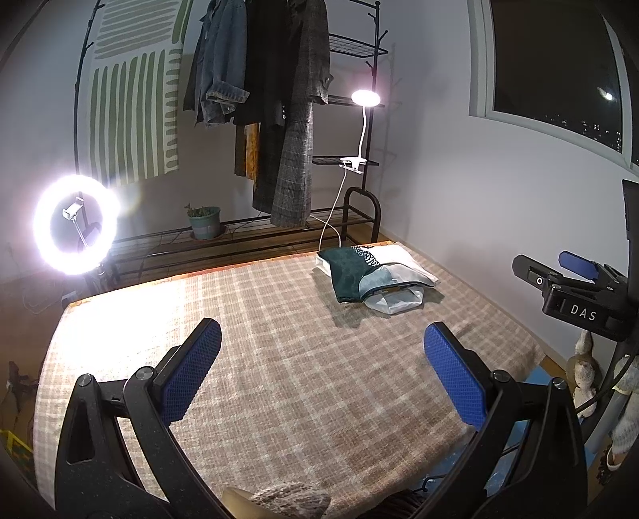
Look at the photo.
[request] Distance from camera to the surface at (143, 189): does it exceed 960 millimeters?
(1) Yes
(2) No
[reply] (1) Yes
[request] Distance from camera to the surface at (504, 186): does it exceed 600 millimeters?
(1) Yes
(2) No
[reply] (1) Yes
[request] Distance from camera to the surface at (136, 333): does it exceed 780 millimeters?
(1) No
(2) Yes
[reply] (1) No
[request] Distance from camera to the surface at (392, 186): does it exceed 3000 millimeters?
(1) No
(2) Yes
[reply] (1) No
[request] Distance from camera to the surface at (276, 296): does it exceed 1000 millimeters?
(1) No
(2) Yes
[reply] (1) No
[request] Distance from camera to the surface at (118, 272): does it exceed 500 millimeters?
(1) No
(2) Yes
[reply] (2) Yes
